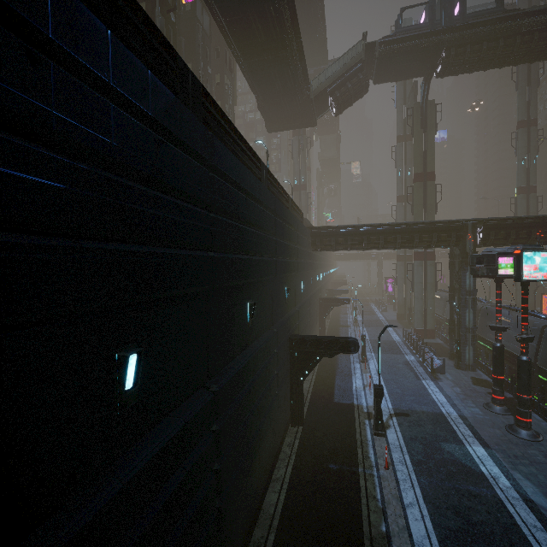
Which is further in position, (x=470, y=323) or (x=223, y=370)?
(x=470, y=323)

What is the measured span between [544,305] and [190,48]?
48.9 meters

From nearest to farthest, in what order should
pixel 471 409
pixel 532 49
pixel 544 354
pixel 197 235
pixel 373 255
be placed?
1. pixel 197 235
2. pixel 471 409
3. pixel 544 354
4. pixel 532 49
5. pixel 373 255

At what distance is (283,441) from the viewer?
1369 centimetres

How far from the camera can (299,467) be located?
11930mm

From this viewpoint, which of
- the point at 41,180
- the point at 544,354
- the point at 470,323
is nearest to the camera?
the point at 41,180

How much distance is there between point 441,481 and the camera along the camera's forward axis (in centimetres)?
1102

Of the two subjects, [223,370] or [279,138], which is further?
[279,138]

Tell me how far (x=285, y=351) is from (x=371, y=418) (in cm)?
671

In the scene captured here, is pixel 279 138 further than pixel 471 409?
Yes

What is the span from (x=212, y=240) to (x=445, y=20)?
111ft

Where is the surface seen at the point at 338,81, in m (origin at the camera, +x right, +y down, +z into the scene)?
(6.69, -19.90, 28.36)

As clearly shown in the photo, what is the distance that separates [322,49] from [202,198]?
4834cm

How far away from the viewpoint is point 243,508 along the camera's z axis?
8570mm

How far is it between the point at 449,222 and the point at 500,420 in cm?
1446

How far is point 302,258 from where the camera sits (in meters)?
19.7

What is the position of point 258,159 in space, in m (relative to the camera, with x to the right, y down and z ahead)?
(-0.63, -4.79, 11.48)

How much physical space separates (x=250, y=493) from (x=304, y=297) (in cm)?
1455

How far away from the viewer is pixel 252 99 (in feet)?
220

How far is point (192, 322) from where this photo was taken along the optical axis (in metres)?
5.81

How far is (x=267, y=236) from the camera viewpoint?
1088 cm

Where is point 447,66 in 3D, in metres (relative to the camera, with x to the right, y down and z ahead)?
(16.93, -20.18, 26.62)

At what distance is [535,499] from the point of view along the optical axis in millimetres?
10109
